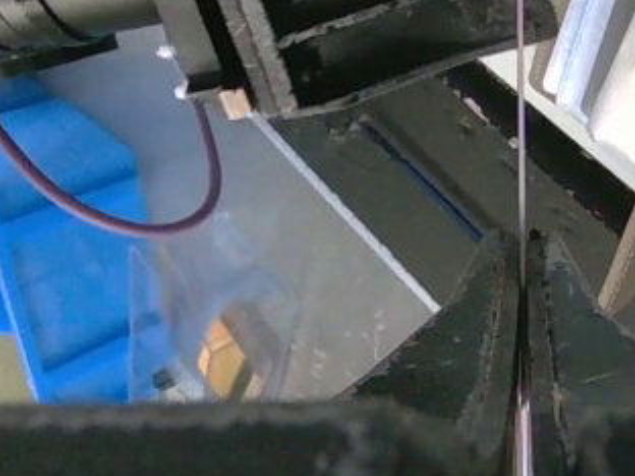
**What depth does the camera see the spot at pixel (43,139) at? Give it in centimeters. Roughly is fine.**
72 centimeters

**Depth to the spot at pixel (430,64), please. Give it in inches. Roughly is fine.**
10 inches

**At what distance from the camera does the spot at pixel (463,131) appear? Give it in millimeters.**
385 millimeters

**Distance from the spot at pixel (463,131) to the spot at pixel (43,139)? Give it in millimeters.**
430 millimeters

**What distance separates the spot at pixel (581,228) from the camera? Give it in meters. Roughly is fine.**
0.35 meters

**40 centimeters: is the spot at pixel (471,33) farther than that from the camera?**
no

